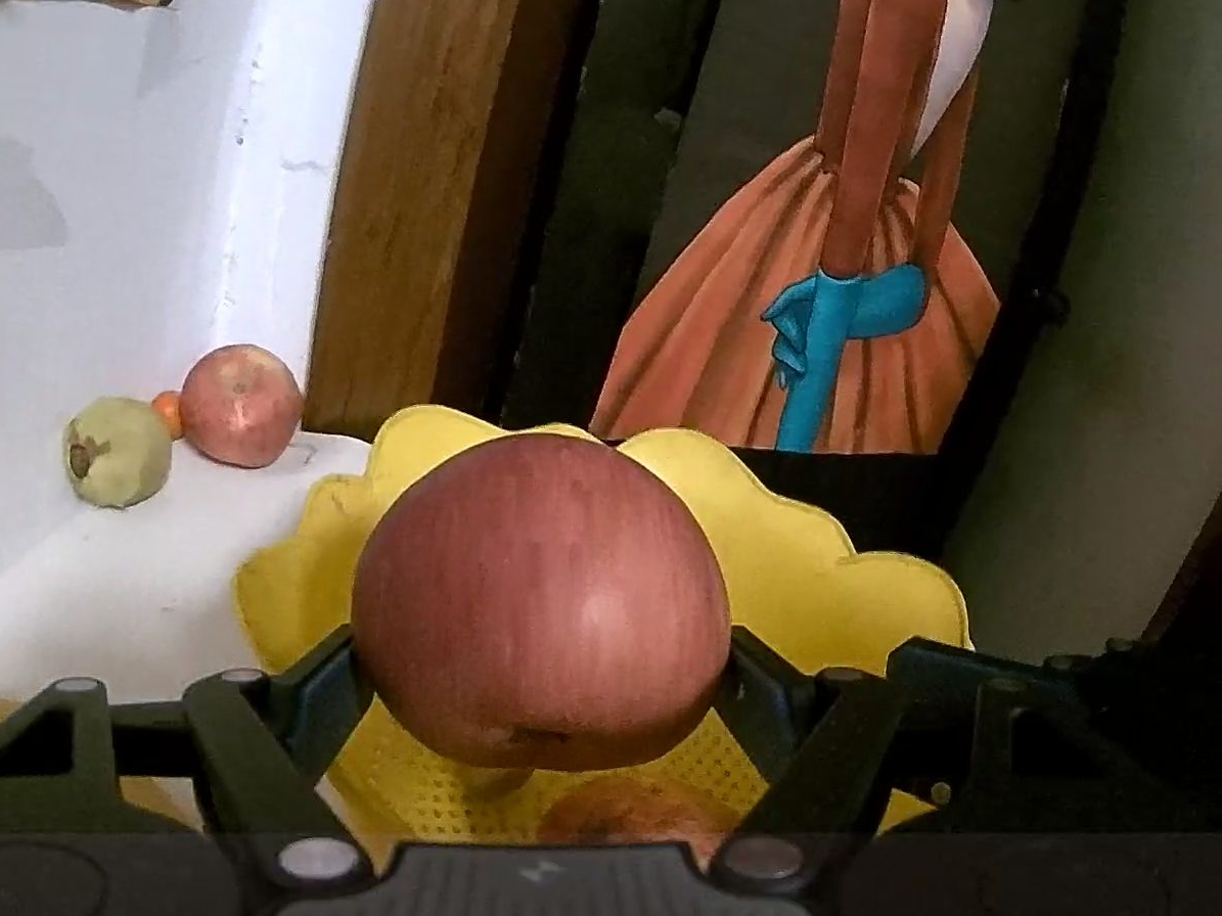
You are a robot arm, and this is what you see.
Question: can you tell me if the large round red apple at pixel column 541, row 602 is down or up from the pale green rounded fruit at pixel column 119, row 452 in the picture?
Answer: Down

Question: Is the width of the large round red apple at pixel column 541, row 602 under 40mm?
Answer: No

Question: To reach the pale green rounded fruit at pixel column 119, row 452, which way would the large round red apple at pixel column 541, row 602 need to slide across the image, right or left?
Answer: Left

